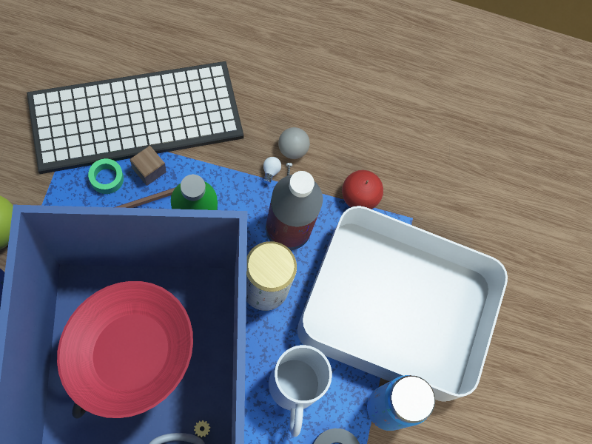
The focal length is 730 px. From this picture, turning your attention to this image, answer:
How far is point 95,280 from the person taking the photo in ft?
3.327

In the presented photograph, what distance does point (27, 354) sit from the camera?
2.802 feet

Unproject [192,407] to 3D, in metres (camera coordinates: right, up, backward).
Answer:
(-0.137, -0.246, -0.973)

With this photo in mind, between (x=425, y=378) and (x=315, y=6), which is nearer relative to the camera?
(x=425, y=378)

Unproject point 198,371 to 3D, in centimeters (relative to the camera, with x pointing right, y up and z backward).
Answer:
(-13.1, -20.2, -98.8)

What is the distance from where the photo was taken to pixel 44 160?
1.049 m

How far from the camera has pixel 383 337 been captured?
1030mm

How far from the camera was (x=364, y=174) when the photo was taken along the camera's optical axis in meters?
1.054

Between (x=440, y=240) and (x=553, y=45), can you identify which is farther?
(x=553, y=45)

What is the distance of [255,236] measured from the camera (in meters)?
1.062

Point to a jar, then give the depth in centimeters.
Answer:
(401, 403), 87.1 centimeters

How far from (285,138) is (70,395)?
0.463 m

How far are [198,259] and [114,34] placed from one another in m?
0.406

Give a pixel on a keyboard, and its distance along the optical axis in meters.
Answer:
(133, 116), 1.085 meters

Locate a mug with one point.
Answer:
(300,381)

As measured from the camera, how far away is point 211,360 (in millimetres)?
995

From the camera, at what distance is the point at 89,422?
953 mm

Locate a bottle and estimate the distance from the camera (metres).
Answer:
(294, 210), 0.929 metres

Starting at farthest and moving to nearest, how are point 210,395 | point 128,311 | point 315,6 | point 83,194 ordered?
point 315,6, point 83,194, point 210,395, point 128,311

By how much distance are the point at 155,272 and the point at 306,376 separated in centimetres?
25.5

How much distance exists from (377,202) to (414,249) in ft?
0.297
